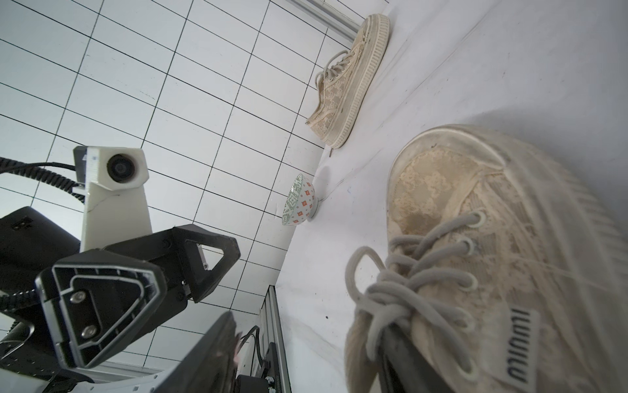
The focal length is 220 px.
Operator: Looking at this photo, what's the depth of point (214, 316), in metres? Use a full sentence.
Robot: The depth of point (214, 316) is 0.628 m.
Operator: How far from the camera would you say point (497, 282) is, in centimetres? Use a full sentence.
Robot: Along the camera's viewing axis, point (497, 282) is 8.7 cm out.
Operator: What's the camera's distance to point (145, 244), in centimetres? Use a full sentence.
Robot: Point (145, 244) is at a depth of 18.2 cm.
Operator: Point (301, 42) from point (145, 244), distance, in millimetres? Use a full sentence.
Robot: Point (145, 244) lies at a distance from point (301, 42) of about 612 mm.
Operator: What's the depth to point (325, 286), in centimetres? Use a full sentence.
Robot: The camera is separated from point (325, 286) by 33.8 cm.
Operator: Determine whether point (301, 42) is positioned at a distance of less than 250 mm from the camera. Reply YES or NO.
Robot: NO.
